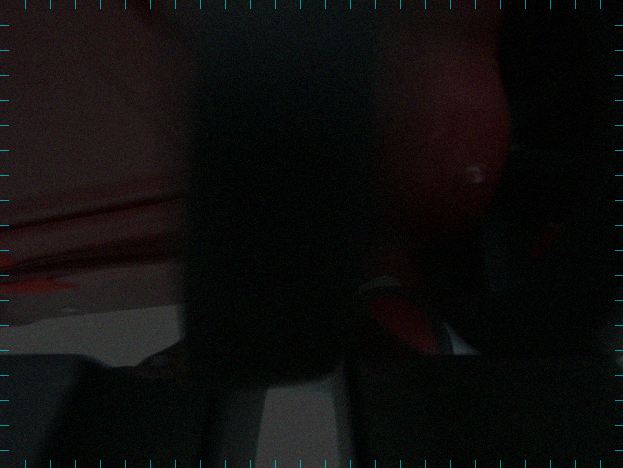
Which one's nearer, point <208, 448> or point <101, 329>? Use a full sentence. Weighing point <208, 448> against point <101, 329> for camera distance, the nearer is point <208, 448>.
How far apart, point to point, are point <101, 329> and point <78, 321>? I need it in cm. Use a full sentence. The distance from point <101, 329> to point <78, 321> is 1.9 centimeters.
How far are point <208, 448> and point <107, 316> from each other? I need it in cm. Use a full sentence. distance from point <208, 448> to point <107, 316> is roughly 23.3 centimeters
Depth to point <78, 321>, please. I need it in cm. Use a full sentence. Point <78, 321> is at a depth of 26.6 centimeters.
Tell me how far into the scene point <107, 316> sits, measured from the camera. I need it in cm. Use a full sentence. In this image, the depth of point <107, 316> is roughly 26.2 centimeters.
